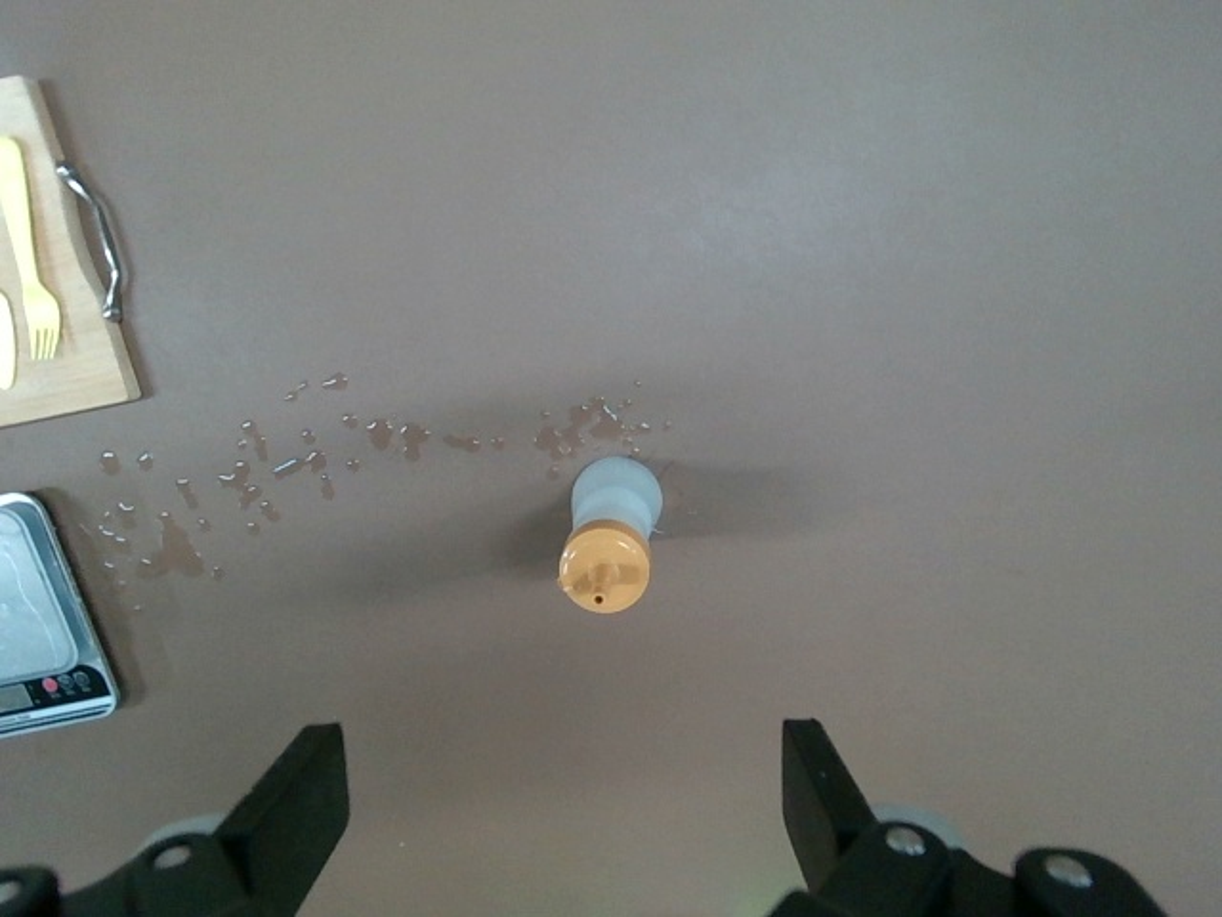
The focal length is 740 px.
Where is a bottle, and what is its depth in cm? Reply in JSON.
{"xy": [617, 495], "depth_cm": 50.0}
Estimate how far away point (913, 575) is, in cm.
58.7
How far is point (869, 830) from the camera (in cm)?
11.0
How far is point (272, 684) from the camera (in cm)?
63.9
